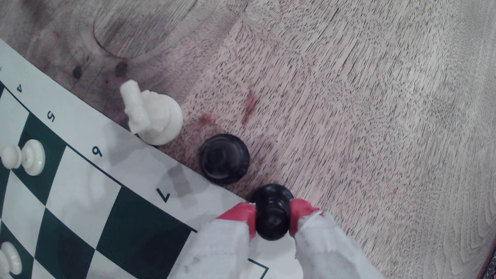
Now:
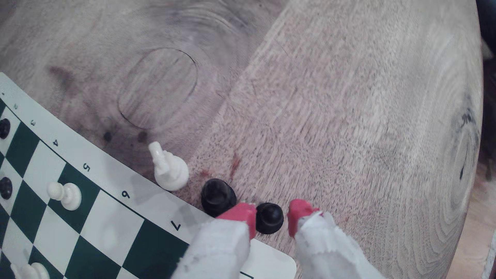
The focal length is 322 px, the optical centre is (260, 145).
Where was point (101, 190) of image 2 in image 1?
[67, 147]
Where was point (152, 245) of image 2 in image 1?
[133, 222]
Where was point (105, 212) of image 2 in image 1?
[73, 176]
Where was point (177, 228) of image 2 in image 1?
[164, 198]
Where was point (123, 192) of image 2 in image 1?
[94, 147]
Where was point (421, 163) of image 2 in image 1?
[478, 124]
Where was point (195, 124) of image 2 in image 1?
[195, 49]
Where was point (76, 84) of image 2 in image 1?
[47, 11]
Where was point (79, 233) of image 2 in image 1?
[45, 205]
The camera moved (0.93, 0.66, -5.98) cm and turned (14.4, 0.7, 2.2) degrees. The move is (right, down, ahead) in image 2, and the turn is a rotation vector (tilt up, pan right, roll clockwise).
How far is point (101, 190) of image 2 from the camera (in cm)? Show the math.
In image 1: (67, 147)
Lens distortion: too large to triangulate
Depth by eye ≈ 18.2 cm
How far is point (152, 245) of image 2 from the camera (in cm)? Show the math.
In image 1: (133, 222)
Lens distortion: too large to triangulate
Depth by eye ≈ 17.4 cm
